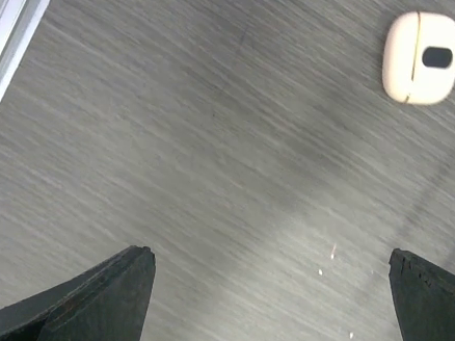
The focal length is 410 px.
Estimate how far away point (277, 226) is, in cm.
28.5
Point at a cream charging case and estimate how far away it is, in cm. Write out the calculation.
Location: (423, 43)
Edges: (415, 104), (427, 12)
Apparent size = sqrt((427 - 415)**2 + (104 - 12)**2) = 93 px
True size ~ 5.3 cm
Depth = focal length * true size / apparent size = 410 * 5.3 / 93 = 23.4 cm
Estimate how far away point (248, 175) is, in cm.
27.7
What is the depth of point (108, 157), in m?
0.274
